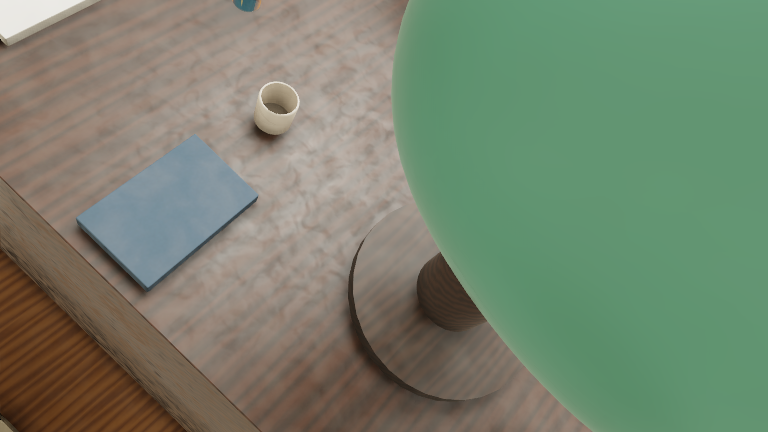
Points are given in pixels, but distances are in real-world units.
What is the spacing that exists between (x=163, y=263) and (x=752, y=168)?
0.69 metres

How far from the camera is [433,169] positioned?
14.01 inches

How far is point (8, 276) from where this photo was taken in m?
1.41

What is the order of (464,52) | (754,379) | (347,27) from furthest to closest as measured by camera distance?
(347,27), (464,52), (754,379)

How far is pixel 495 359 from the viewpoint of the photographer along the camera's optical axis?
2.848 feet

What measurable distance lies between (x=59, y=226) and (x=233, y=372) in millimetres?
294

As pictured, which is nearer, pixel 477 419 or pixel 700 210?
pixel 700 210

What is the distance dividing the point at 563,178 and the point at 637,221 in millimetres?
38

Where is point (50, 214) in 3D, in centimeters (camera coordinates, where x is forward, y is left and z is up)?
(75.7, 43.2, 0.2)

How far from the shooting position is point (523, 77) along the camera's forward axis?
0.28 m

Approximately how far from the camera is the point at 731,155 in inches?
8.82

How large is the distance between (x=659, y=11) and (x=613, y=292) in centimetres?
12.9

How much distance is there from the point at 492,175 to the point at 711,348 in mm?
130

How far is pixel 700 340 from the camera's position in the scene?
0.26 m

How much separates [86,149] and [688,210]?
0.78 m

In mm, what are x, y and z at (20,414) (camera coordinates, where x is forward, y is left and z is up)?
(1313, 817, -446)

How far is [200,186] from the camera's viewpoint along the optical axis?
81.9cm

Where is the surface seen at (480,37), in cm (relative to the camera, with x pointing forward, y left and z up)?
(30.0, -5.0, 9.2)

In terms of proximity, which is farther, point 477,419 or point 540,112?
point 477,419

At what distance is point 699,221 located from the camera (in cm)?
23.9

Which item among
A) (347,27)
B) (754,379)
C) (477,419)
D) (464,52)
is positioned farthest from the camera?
(347,27)

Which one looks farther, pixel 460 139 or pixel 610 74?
pixel 460 139

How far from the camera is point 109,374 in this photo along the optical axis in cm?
140.5
